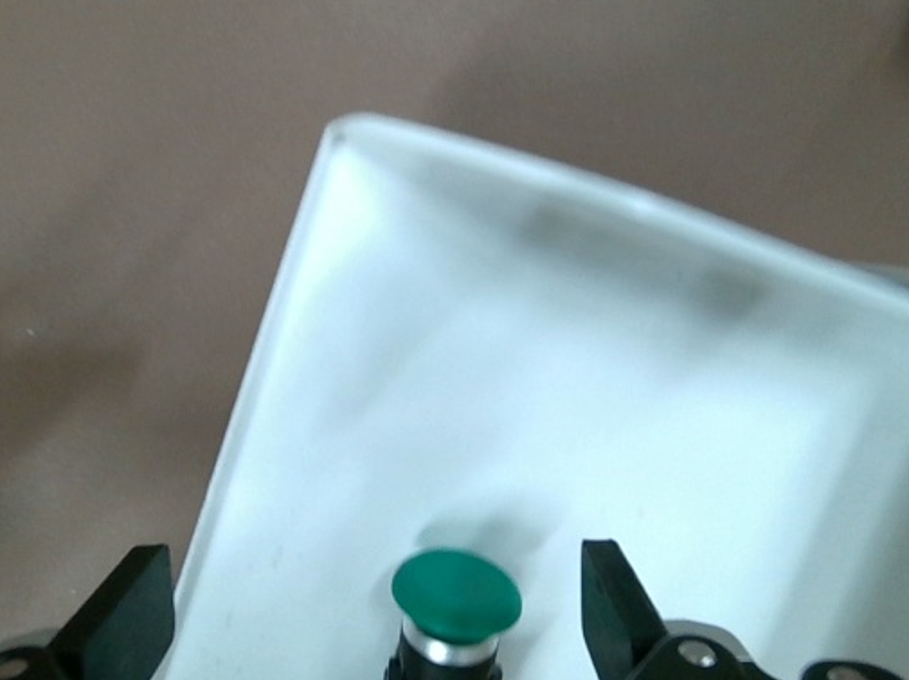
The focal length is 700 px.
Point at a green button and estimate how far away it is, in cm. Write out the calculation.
Location: (456, 594)
Opposite edges: (418, 556), (496, 634)
Apparent size = √((496 − 418)² + (634 − 556)²) = 110 px
Actual size ≈ 3.1 cm
Distance from the camera = focal length × actual size ÷ apparent size = 700 × 3.1 ÷ 110 = 19.7 cm
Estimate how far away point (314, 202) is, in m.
0.25
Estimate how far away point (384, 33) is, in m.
0.28
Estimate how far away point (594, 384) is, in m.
0.21
